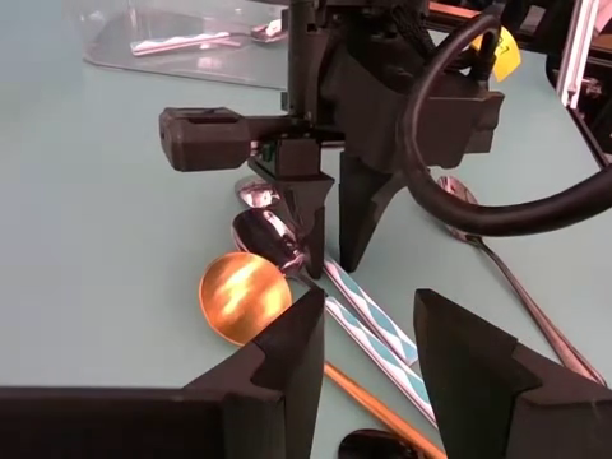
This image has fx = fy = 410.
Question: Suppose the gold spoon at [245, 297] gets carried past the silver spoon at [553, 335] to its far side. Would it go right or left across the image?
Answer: Right.

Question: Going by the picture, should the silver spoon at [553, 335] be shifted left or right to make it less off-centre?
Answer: Left.

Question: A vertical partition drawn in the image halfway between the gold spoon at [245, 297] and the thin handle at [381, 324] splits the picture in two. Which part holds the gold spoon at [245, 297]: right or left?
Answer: Left.

